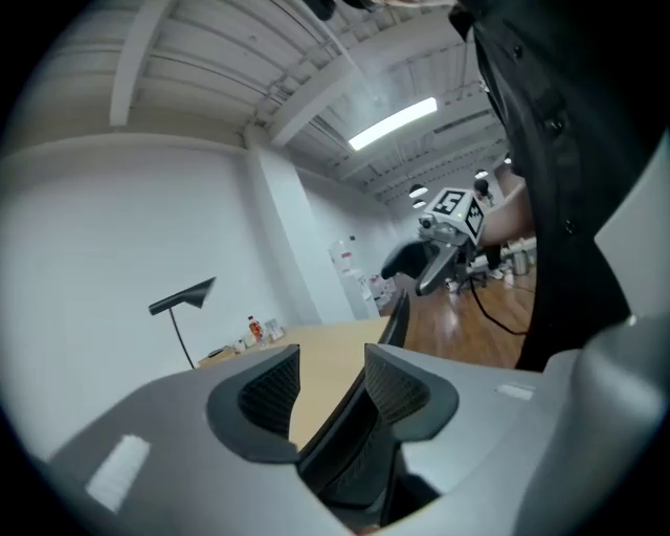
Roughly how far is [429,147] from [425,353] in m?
4.524

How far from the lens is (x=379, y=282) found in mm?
2893

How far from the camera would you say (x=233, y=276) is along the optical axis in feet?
3.694

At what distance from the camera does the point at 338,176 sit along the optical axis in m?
3.172

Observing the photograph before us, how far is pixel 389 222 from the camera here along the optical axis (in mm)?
5077

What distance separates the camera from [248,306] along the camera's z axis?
1165 millimetres

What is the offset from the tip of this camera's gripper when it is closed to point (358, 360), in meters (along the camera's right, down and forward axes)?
(0.076, 0.265, 0.369)

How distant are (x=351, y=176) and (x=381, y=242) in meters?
2.069

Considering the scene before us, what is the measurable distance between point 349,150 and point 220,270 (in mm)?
2785

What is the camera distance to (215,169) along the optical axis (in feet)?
3.700

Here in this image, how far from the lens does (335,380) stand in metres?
0.421

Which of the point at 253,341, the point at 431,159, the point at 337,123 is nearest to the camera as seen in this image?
the point at 253,341

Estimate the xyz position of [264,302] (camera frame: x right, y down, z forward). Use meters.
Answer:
(-0.609, 0.311, 1.290)

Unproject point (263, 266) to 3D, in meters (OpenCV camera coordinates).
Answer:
(-0.651, -0.003, 1.374)

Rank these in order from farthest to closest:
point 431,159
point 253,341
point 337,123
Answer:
1. point 431,159
2. point 337,123
3. point 253,341

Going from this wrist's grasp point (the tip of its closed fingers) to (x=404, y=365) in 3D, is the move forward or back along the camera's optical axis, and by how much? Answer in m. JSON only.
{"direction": "back", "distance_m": 0.040}

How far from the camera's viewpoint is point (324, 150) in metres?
2.445

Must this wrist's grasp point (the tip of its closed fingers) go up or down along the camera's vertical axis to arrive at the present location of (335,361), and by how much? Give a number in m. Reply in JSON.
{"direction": "down", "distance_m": 0.294}

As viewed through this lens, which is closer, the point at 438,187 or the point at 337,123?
the point at 337,123

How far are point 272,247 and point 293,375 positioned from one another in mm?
1523

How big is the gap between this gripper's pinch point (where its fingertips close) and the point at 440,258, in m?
0.189

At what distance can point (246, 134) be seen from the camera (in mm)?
1365

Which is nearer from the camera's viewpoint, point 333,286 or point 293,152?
point 333,286

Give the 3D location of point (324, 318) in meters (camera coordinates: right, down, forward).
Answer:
(-0.093, 0.494, 1.436)

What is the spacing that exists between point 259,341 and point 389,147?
11.761ft

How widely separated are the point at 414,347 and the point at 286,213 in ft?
6.022

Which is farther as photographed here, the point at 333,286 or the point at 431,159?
the point at 431,159
